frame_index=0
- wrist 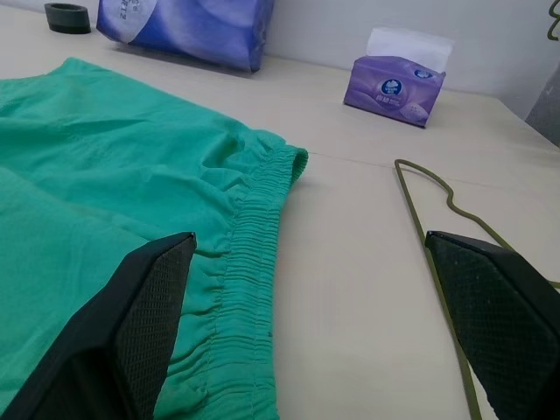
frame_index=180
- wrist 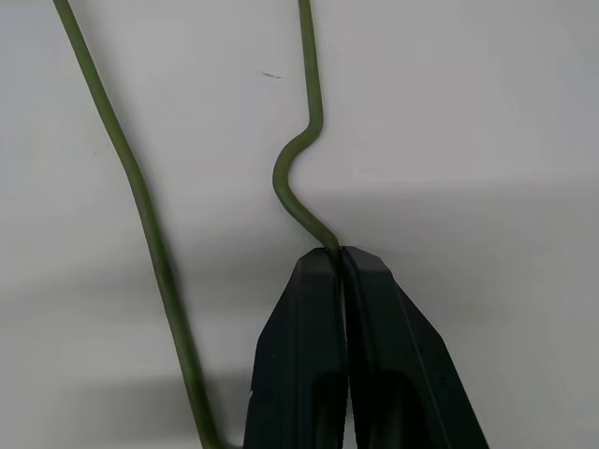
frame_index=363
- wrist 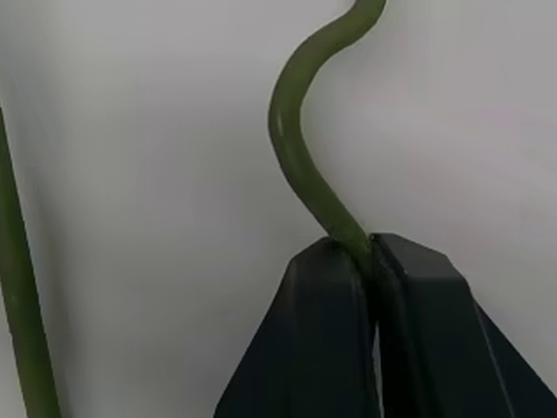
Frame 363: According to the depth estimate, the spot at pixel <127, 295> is 98 millimeters from the camera.
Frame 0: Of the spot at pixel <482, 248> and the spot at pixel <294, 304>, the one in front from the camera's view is the spot at pixel <482, 248>.
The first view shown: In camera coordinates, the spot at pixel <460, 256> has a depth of 86 millimeters.
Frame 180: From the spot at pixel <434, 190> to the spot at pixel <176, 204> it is 72 millimeters.
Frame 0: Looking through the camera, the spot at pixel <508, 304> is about 68 millimeters away.
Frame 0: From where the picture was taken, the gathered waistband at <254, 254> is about 185 millimeters away.
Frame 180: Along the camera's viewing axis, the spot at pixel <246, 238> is 100 millimeters out.
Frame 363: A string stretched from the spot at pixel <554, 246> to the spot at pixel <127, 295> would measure 64 millimeters.
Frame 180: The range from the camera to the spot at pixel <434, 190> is 106 millimeters.
